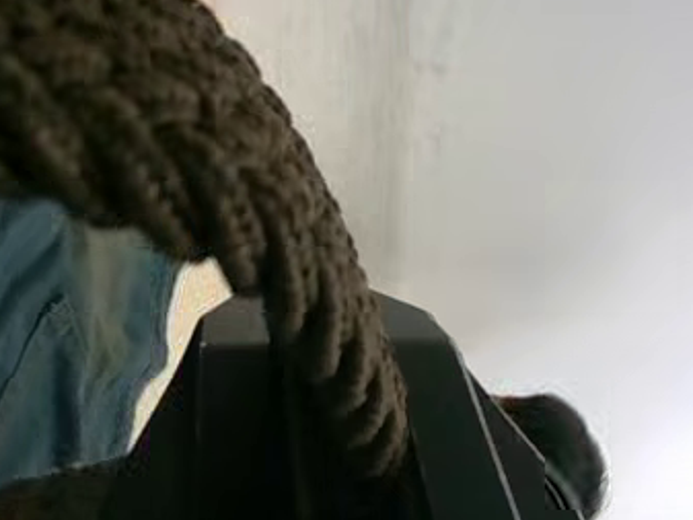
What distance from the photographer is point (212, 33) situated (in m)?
0.063

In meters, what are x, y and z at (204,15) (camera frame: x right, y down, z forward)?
(-0.011, -0.020, 0.064)

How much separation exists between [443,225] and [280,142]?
3.054 feet

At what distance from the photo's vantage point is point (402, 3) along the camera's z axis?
2.432 ft

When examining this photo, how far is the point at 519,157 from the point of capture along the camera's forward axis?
2.901 ft

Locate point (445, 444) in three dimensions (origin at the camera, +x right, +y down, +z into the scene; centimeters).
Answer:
(0.8, 1.5, 6.4)

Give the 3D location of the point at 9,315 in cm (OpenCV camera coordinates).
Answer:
(-13.0, 2.1, 30.1)

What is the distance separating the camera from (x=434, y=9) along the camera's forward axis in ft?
2.434

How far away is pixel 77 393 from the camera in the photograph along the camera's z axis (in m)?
0.383

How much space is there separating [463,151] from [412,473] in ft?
2.775

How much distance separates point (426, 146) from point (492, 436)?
2.754 feet

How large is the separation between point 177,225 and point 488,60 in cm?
76.8

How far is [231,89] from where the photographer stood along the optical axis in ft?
0.198

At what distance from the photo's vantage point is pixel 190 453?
0.063 m

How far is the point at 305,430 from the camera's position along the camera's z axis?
6.6cm

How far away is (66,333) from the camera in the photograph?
14.41 inches

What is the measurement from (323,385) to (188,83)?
24 millimetres
